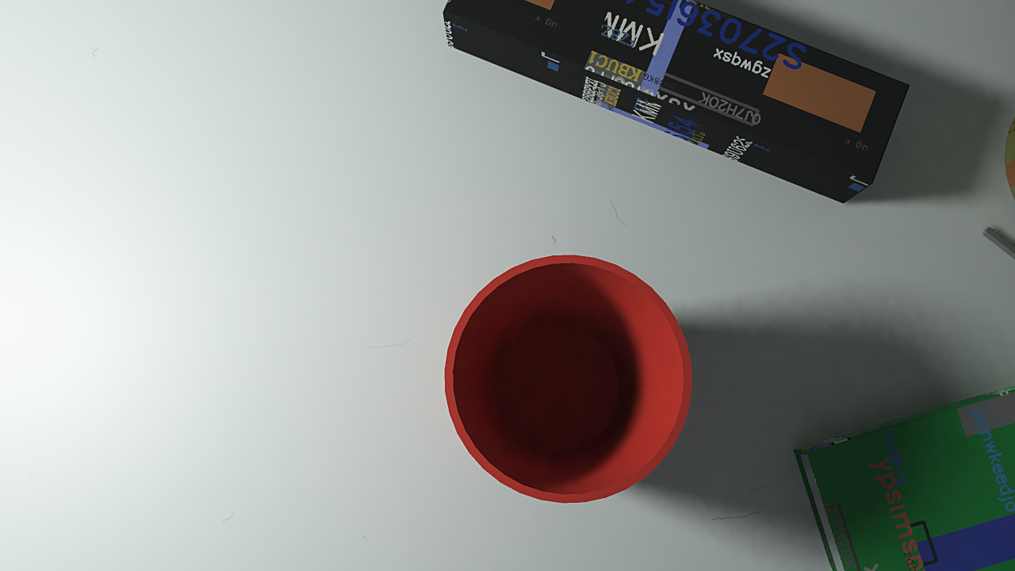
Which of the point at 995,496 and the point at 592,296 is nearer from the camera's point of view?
the point at 592,296

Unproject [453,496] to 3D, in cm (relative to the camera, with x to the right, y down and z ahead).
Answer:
(-2.3, 9.3, 46.8)

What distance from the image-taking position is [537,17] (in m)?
0.455

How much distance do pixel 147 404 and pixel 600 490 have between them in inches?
8.61

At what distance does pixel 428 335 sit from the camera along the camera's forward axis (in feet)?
1.566

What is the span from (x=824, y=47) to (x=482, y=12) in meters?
0.163

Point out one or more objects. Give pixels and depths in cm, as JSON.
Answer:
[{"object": "box", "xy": [698, 81], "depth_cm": 45.1}]

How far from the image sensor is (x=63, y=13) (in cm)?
49.9

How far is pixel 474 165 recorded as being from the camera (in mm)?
488

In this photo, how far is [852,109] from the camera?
449mm

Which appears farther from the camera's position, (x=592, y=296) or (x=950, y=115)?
(x=950, y=115)

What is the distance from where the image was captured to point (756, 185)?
48.7 centimetres

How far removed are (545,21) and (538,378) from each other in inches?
6.07

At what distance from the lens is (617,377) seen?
471 millimetres

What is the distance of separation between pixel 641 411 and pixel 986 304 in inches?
6.93

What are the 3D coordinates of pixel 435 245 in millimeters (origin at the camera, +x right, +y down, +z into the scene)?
(-32, -18, 483)

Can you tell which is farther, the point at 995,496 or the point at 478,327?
the point at 995,496

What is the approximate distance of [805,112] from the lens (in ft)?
1.473
